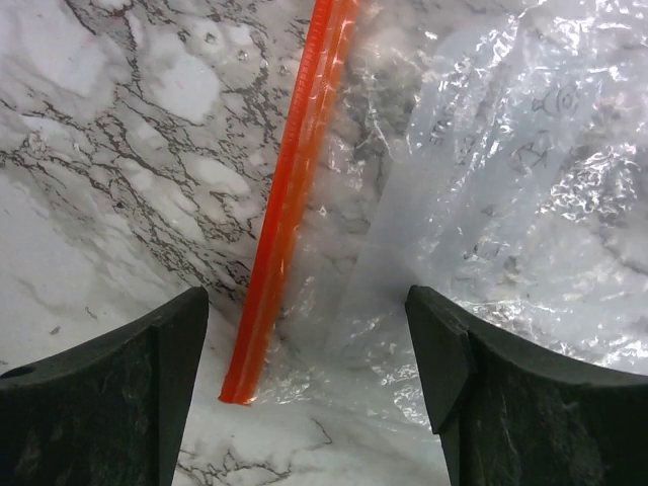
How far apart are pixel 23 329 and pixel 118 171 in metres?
0.086

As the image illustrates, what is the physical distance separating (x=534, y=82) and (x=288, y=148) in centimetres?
8.3

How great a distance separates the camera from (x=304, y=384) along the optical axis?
167 mm

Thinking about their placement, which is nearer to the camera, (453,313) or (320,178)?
(453,313)

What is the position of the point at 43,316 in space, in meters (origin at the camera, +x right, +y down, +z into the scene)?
(-0.119, 0.030, 0.166)

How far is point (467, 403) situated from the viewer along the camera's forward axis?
9.2cm

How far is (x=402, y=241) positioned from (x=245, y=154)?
0.211 feet

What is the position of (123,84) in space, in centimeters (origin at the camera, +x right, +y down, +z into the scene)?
(-7.0, -5.5, 13.7)

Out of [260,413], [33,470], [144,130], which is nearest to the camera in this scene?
[33,470]

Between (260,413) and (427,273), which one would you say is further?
(260,413)

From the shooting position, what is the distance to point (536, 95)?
129 mm

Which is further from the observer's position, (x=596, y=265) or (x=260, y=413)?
(x=260, y=413)

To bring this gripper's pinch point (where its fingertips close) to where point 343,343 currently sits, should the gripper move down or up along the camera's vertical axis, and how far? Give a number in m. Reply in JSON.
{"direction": "down", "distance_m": 0.021}

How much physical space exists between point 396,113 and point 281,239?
0.194 feet

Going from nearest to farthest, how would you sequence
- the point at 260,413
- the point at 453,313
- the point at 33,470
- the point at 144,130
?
1. the point at 33,470
2. the point at 453,313
3. the point at 144,130
4. the point at 260,413

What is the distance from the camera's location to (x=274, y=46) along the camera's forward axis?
130 mm

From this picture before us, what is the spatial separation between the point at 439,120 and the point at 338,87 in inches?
1.40

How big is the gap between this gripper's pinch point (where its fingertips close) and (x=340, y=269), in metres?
0.015

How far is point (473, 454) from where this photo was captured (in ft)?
0.288

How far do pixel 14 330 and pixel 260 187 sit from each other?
4.98 inches

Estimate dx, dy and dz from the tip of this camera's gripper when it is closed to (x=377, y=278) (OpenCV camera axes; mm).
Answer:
(26, -5, 2)

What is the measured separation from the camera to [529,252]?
0.144 m

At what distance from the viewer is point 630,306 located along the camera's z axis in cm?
14.7

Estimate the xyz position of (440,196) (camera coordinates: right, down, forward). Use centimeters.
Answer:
(4.1, -1.7, 14.0)

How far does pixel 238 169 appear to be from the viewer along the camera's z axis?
0.142 m

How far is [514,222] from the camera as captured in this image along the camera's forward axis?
141mm

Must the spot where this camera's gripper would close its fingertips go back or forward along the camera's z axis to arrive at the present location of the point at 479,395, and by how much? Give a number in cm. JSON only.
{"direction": "back", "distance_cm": 6.5}
